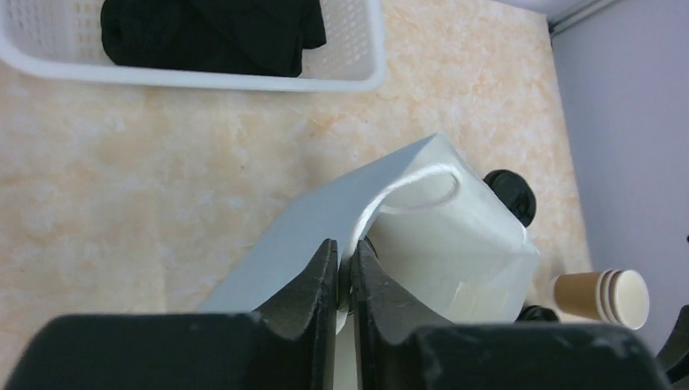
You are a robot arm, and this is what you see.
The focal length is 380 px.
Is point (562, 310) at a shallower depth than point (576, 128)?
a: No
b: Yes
b
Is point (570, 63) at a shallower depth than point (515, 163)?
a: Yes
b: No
b
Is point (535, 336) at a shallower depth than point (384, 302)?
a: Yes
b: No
a
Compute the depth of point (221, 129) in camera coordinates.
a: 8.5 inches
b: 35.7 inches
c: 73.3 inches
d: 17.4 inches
d
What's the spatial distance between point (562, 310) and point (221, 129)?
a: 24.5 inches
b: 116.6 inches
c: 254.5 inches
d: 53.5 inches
a
